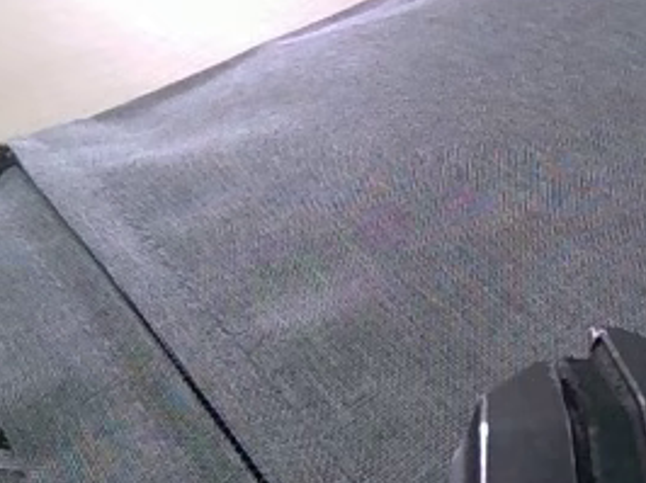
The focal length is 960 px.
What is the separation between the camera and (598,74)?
0.186 metres

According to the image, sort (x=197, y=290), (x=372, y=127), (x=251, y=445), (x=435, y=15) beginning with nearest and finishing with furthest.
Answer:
(x=251, y=445), (x=197, y=290), (x=372, y=127), (x=435, y=15)

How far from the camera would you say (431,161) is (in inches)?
6.67

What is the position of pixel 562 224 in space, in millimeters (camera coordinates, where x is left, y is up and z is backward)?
(-37, 3, -145)

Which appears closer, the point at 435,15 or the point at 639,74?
the point at 639,74

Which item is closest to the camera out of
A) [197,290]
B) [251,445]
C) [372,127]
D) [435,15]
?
[251,445]

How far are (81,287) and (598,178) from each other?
85mm

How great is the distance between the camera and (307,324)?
0.137 metres

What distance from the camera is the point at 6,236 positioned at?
0.186 metres

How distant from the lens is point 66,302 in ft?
0.523

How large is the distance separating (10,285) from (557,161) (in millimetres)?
93

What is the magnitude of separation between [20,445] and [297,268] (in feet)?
0.150

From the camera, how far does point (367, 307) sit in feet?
0.452

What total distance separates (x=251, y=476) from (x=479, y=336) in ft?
0.115

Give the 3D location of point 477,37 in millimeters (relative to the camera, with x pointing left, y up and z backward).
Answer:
(-34, 45, -211)

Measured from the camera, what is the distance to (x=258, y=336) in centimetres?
13.7

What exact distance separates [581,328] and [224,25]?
0.900 feet

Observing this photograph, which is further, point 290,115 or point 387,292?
point 290,115

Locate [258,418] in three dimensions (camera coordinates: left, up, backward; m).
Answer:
(0.008, -0.022, -0.122)

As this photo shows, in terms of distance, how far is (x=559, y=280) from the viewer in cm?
13.4

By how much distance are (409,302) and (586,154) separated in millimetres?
48

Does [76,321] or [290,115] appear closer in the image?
[76,321]

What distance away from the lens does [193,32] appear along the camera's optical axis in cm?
37.3
